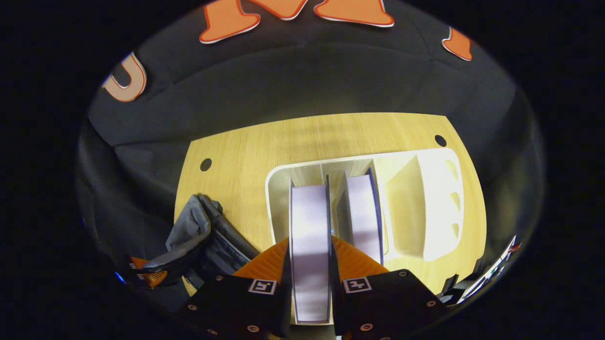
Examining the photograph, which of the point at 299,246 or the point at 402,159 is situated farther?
the point at 402,159

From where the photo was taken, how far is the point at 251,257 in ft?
1.054

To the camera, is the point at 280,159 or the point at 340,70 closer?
the point at 340,70

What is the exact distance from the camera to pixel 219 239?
0.326 metres

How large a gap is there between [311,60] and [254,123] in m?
0.325

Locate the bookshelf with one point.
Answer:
(428, 200)

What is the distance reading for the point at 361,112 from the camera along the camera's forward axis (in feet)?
1.542

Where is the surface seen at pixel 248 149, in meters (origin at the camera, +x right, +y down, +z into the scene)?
(-0.176, -0.078, 0.491)

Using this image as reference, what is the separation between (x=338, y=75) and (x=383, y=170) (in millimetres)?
278

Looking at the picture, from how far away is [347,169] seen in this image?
247 mm

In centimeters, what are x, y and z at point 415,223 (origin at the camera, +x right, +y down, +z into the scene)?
(20.6, 10.9, 21.6)

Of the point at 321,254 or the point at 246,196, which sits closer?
the point at 321,254

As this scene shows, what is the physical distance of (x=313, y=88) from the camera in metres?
0.363

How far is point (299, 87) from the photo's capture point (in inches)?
14.13

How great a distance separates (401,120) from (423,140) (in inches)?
4.34

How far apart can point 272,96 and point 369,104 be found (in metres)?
0.295

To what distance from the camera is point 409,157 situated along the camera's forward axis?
0.229 meters

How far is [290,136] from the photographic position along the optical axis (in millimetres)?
481
